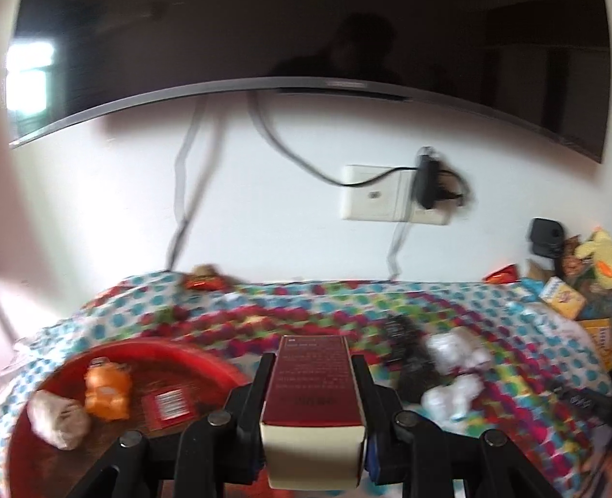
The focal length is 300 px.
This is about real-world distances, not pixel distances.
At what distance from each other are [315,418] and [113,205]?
1.657 ft

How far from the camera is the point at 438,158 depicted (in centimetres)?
42.0

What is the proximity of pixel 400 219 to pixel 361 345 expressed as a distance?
8.22 inches

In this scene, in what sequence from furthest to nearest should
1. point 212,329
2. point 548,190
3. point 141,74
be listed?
point 548,190, point 212,329, point 141,74

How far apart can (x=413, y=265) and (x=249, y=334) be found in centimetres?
30.7

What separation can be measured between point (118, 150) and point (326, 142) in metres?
0.32

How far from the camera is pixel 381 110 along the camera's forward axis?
38.6 cm

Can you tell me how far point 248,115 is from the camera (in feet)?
1.26

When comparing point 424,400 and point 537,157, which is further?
point 537,157

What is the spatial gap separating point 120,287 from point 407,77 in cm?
51.7

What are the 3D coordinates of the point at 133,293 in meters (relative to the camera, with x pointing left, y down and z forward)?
(0.280, 0.064, 0.421)

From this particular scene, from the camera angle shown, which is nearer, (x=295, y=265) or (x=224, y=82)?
(x=224, y=82)

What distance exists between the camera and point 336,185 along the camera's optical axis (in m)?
0.44

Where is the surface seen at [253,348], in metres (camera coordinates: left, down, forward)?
(0.069, 0.129, 0.371)

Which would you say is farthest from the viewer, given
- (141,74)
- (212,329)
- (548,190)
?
(548,190)

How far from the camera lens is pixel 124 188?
418 mm

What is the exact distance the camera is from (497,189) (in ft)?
1.45

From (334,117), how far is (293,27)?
0.519 feet

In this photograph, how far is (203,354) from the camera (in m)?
0.31

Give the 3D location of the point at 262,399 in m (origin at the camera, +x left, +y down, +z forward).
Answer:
(0.014, 0.046, 0.083)

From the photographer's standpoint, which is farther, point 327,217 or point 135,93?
point 327,217

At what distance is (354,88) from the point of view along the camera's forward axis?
0.930 feet

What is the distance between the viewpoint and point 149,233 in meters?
0.46
